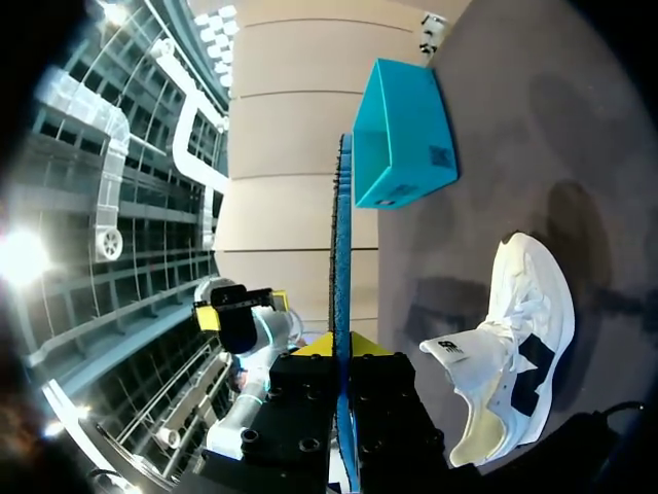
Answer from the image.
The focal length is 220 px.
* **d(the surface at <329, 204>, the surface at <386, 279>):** 1.08 m
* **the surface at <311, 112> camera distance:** 1.59 m
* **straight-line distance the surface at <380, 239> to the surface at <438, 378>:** 0.60 m
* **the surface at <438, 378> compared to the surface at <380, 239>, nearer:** the surface at <438, 378>
